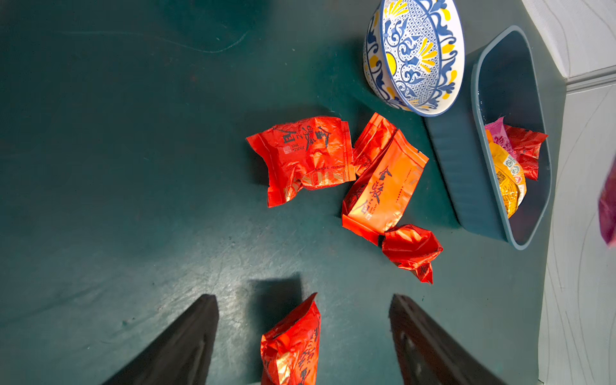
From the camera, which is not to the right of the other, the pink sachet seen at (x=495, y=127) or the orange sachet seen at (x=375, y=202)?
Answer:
the orange sachet
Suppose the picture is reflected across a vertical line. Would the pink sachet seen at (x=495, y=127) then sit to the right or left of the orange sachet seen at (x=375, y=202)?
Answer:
left
